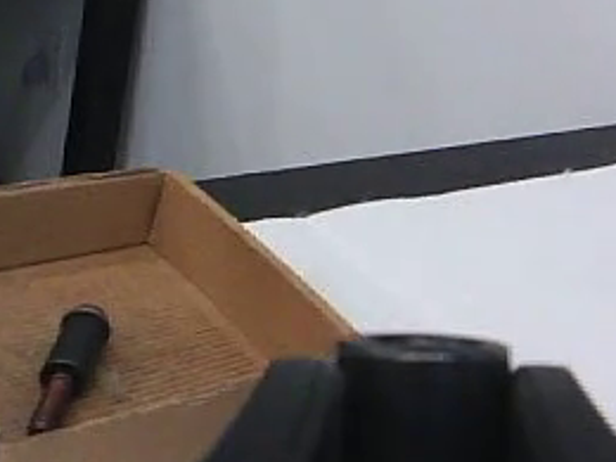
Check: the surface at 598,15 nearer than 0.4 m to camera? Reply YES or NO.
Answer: NO
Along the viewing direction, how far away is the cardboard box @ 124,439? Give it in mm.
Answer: 420 mm
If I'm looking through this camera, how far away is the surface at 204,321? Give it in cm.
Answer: 53.7 cm
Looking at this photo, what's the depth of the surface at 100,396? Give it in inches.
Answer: 18.8 in
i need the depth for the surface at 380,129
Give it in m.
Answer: 1.176 m
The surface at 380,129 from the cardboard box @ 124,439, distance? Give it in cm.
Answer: 78.7 cm
